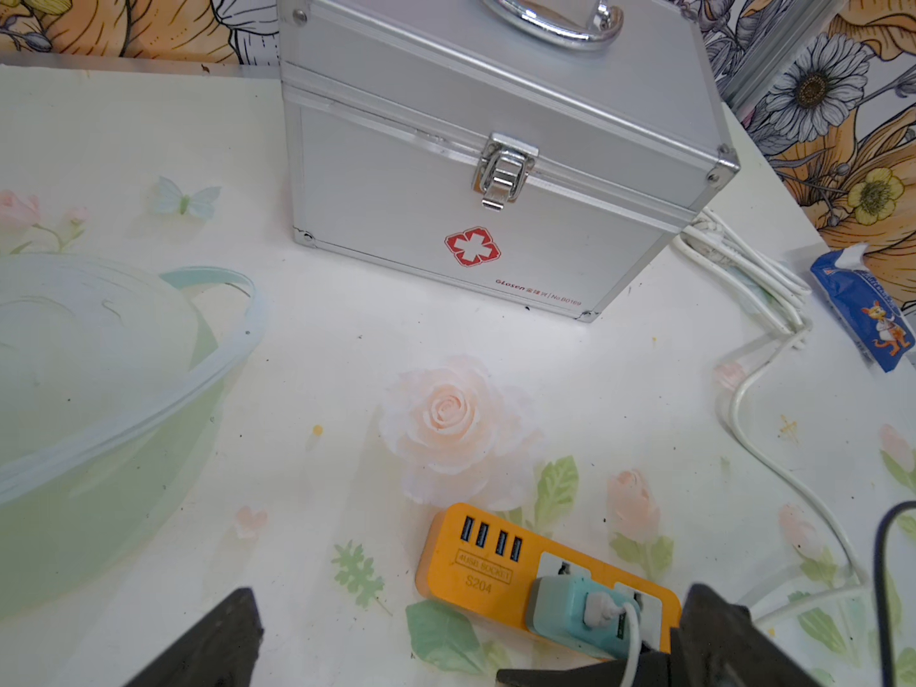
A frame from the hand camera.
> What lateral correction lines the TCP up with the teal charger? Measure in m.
right: 0.050
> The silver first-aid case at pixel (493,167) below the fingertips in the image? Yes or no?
No
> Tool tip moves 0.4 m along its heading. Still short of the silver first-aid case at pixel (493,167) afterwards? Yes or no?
No
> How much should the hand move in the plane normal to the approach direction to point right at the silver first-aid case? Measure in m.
right: 0.010, up: 0.074
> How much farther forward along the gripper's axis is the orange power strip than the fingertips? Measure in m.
0.109
